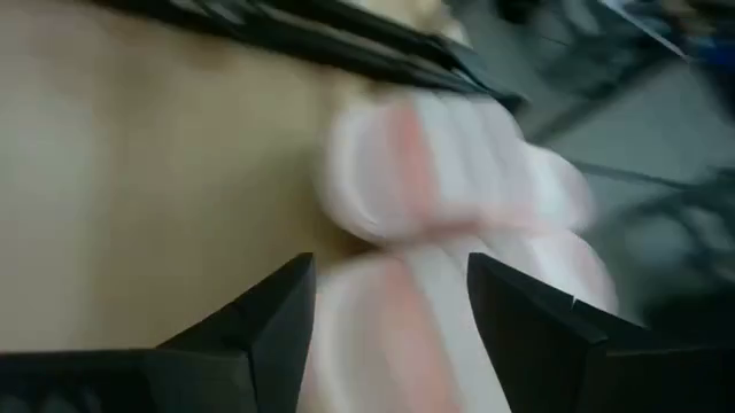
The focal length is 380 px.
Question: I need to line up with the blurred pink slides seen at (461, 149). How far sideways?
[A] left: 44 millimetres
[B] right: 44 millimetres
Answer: B

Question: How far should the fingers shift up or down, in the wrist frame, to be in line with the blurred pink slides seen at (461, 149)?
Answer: up: 10 millimetres

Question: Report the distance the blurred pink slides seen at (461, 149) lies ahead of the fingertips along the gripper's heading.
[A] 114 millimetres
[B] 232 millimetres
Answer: A

